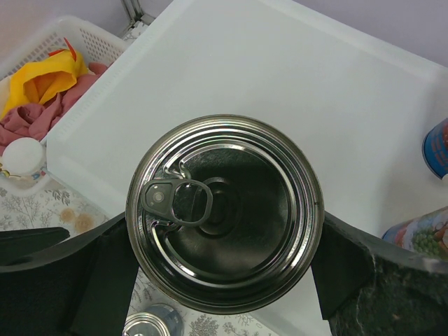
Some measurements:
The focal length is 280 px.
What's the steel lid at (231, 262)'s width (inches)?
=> 3.2
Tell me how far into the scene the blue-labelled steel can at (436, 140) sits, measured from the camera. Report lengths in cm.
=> 23.6
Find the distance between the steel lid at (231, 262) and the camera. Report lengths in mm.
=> 117
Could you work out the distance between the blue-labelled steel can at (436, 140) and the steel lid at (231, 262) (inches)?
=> 8.9
